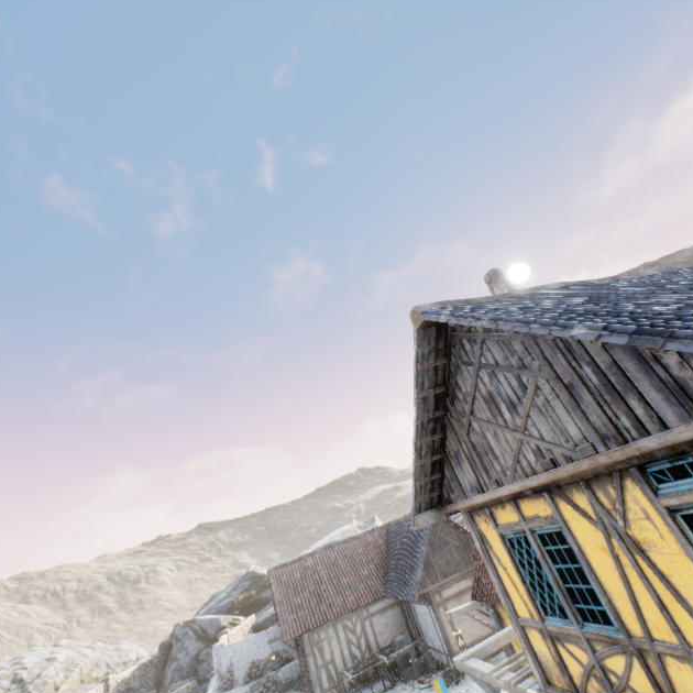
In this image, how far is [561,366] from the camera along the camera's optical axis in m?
4.24

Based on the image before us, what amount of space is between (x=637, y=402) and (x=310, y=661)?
1995 centimetres

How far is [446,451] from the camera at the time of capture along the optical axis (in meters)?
6.92

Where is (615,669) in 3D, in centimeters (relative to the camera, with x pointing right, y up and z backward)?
(349, -420, -461)

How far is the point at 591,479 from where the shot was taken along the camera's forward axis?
4455mm

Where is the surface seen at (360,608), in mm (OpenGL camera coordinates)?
(691, -13504, -18128)

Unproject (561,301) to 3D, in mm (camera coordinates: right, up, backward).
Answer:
(3077, 633, -5064)

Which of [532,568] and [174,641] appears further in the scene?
[174,641]

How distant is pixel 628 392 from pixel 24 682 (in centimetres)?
4488

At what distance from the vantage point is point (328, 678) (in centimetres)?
1646

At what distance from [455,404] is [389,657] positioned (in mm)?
18047

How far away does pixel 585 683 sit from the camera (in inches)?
199

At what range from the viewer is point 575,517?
4.76 metres

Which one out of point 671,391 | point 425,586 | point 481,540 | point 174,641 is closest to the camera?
point 671,391

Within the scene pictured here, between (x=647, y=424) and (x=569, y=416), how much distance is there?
83 cm

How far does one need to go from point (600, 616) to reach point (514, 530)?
1.40 m

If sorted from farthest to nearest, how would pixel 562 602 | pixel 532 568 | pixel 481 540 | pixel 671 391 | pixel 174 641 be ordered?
1. pixel 174 641
2. pixel 481 540
3. pixel 532 568
4. pixel 562 602
5. pixel 671 391

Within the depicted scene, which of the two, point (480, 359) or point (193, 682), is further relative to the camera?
point (193, 682)

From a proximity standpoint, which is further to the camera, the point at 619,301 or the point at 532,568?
the point at 532,568

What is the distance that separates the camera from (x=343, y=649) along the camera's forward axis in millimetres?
17156

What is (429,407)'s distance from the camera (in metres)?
6.51

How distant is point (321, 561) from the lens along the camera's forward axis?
20.8 metres

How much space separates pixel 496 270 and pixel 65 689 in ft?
142
